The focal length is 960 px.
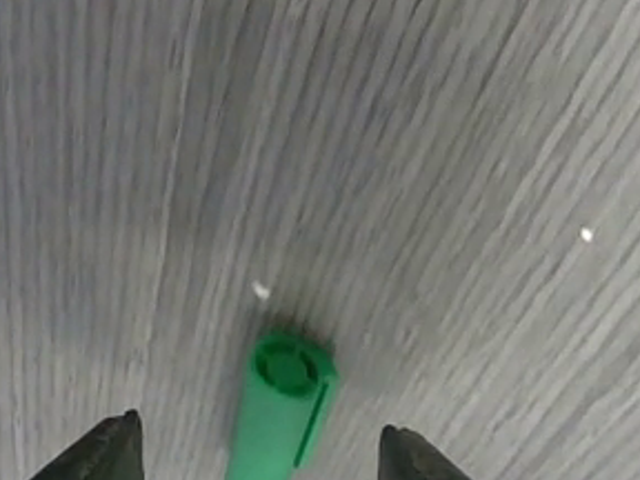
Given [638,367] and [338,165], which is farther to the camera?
[638,367]

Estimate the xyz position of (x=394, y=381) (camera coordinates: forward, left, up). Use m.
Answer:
(0.158, -0.012, -0.023)

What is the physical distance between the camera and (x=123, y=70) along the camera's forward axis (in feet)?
0.372

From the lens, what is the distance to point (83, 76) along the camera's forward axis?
0.376ft

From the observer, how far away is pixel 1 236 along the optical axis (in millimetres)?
137

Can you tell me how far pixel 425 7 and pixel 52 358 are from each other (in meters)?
0.090

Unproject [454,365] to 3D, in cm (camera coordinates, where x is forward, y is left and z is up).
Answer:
(15.4, -2.1, -2.0)

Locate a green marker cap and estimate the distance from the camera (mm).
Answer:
(283, 418), 149 mm

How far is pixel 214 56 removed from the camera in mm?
111

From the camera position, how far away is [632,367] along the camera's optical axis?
15.2cm

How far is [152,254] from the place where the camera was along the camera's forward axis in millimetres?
138

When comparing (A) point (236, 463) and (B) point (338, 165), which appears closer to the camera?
(B) point (338, 165)

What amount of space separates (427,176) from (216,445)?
79 mm

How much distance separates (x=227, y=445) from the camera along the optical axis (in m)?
0.177

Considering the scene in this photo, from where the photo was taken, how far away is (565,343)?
14.8 centimetres

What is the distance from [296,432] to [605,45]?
78 millimetres

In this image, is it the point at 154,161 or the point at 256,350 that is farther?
the point at 256,350

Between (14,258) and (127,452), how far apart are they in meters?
0.036
